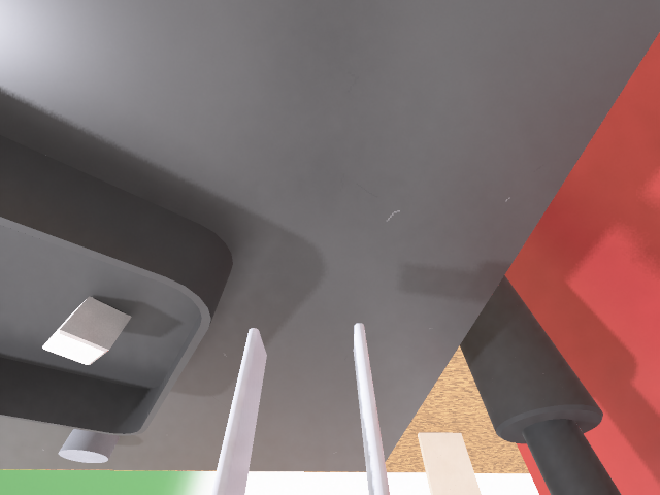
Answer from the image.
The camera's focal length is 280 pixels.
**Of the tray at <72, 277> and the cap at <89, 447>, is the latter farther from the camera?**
yes

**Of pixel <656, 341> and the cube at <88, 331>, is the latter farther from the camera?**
no

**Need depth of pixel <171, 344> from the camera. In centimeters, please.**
The depth is 19.5 cm.

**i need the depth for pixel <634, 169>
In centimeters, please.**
I'd say 31.1 cm.

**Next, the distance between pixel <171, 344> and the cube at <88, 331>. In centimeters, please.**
Looks like 5.3 cm.

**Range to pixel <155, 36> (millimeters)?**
Around 90 mm.

